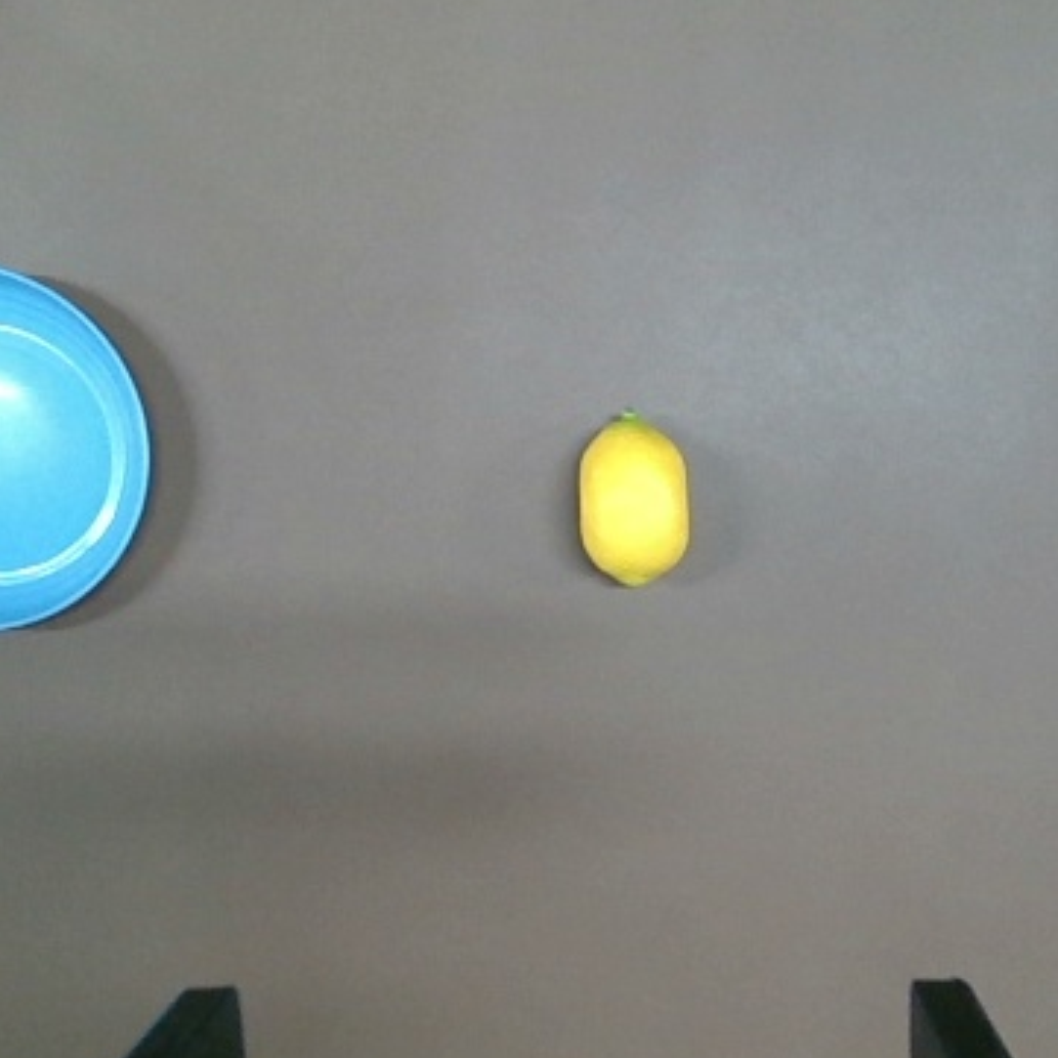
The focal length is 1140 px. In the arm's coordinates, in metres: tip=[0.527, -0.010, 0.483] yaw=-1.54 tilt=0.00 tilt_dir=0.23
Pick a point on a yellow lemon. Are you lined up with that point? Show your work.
Yellow lemon: pixel (631, 461)
Spot straight below the gripper: (628, 595)
Error right in the image ≈ 0.003 m
Error up in the image ≈ 0.075 m
Image right, in the arm's axes = (cos(yaw), sin(yaw)) = (cos(-1.54), sin(-1.54)) = (0.031, -1.000)
Image up, in the arm's axes = (-sin(yaw), cos(yaw)) = (1.000, 0.031)
Move = error right × image right + error up × image up = 0.003 × (0.031, -1.000) + 0.075 × (1.000, 0.031) = (0.075, -0.001) m
Target = tip + move = (0.527, -0.010) + (0.075, -0.001) = (0.602, -0.011) m
Length of the move = √(0.075² + (-0.001)²) = 0.075 m
Lined up (within 0.02 m)? 0.075 ≥ 0.02, so no
